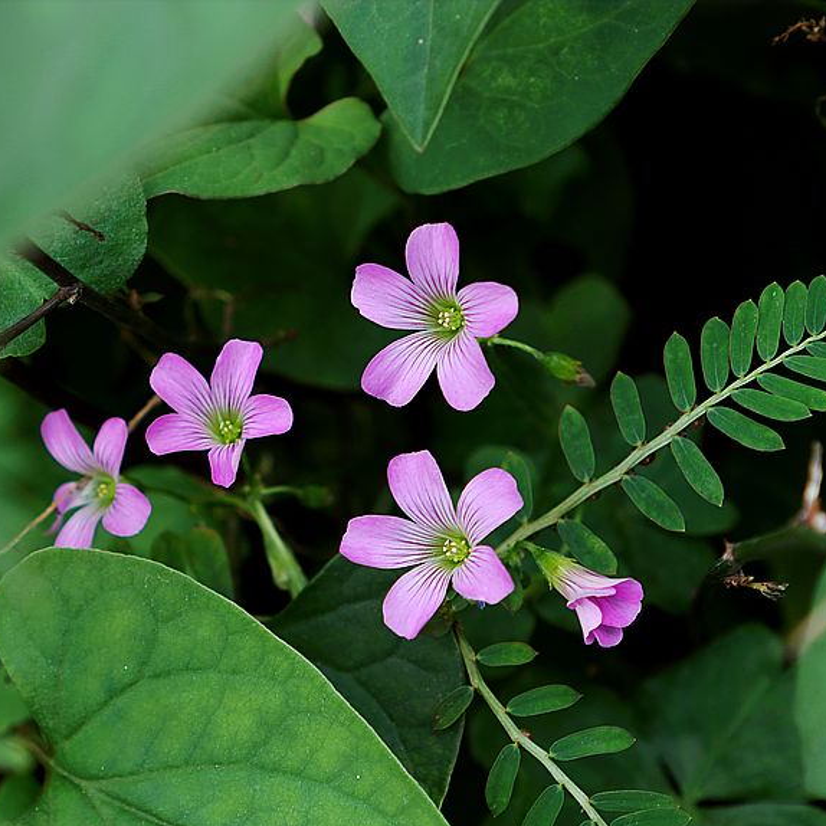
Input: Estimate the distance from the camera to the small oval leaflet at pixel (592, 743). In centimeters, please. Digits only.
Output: 17.3
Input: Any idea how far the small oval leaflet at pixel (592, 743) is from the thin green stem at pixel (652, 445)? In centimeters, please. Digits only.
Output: 3.1
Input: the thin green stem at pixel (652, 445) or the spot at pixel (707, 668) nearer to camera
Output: thin green stem at pixel (652, 445)
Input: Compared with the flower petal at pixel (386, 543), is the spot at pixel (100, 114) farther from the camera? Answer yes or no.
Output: no
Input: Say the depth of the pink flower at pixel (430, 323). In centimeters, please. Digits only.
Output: 18.1
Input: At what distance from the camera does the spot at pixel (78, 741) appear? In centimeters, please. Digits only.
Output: 17.7
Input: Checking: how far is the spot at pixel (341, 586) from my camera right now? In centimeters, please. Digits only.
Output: 18.5
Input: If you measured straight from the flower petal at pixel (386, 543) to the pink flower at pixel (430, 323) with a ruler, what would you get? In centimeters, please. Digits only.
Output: 2.4
